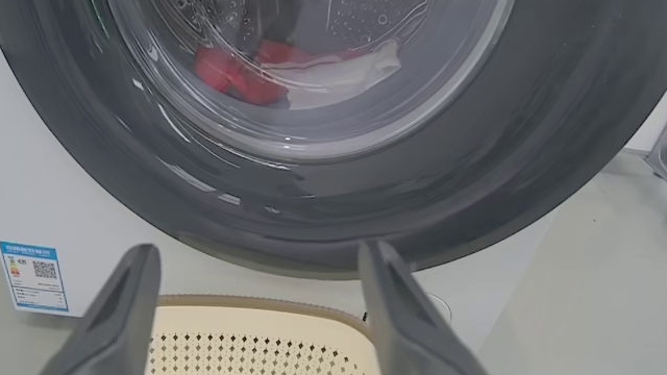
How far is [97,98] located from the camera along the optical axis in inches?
14.20

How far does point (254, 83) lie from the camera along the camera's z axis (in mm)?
405

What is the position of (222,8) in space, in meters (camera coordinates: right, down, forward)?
(-0.086, -0.140, 0.395)

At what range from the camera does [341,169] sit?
39.8 cm

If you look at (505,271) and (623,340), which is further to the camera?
(623,340)

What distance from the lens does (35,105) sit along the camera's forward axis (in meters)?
0.350

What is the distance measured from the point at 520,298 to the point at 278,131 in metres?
0.480

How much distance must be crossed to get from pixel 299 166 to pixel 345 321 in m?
0.152

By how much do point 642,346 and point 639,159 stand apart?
1.932 feet

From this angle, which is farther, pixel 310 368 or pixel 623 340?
pixel 623 340

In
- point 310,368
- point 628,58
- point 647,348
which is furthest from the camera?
point 647,348

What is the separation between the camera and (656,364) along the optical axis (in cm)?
67.3

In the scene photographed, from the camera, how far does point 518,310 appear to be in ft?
2.318

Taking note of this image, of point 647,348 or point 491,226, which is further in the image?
point 647,348

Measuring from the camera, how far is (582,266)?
0.817m

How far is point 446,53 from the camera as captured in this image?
0.400 m

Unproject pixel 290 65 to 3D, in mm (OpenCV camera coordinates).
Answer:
(-34, -98, 413)

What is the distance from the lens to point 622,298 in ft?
2.518

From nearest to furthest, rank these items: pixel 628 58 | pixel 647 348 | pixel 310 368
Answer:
1. pixel 628 58
2. pixel 310 368
3. pixel 647 348

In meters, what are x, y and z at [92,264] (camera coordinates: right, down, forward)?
(-0.238, 0.076, 0.479)

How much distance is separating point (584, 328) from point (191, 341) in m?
0.515

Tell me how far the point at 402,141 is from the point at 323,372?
237 millimetres

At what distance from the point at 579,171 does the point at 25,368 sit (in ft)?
1.759
